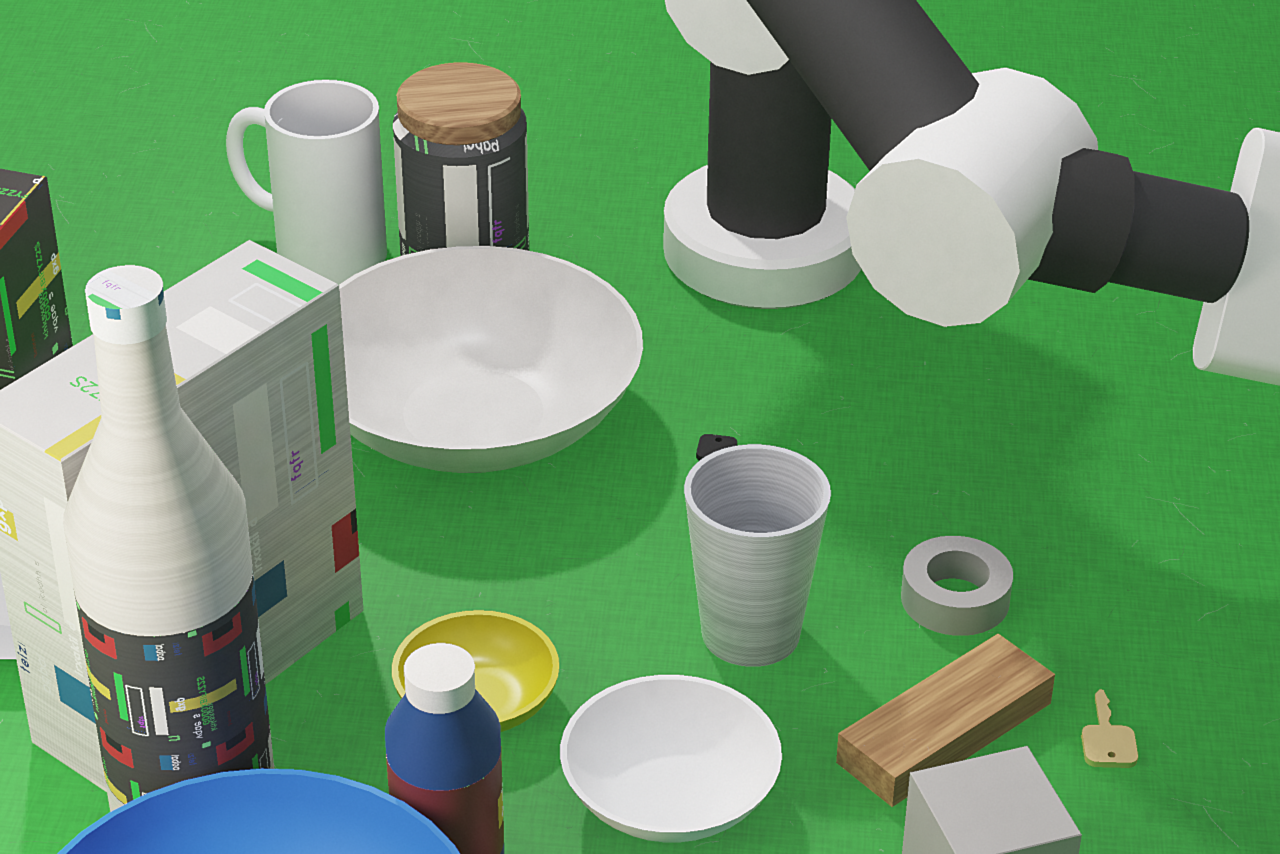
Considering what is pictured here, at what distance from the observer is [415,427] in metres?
1.451

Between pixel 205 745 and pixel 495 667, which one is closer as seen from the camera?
pixel 205 745

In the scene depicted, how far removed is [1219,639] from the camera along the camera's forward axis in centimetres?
132.6

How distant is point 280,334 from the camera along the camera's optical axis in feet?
3.914

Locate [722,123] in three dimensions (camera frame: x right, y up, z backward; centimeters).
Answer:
(4.7, 17.5, -151.4)

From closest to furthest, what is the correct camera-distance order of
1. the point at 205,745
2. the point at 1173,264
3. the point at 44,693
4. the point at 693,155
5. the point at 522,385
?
the point at 205,745 < the point at 44,693 < the point at 1173,264 < the point at 522,385 < the point at 693,155

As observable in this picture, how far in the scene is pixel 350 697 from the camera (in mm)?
1288

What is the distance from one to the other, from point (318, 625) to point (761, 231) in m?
0.391

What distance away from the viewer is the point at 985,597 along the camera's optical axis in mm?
1321

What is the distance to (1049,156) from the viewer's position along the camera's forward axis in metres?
1.288

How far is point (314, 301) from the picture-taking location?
1.203 m

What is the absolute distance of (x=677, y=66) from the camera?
5.813ft

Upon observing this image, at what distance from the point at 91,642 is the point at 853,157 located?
28.48 inches

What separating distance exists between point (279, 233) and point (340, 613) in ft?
1.068

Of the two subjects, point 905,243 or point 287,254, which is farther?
point 287,254

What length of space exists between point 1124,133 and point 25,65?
73.0cm

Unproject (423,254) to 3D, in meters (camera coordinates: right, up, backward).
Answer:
(-0.123, 0.098, -1.500)
